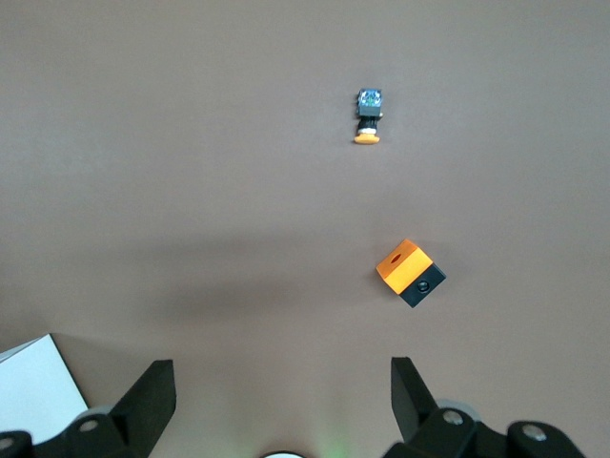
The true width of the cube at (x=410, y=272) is 87 mm.
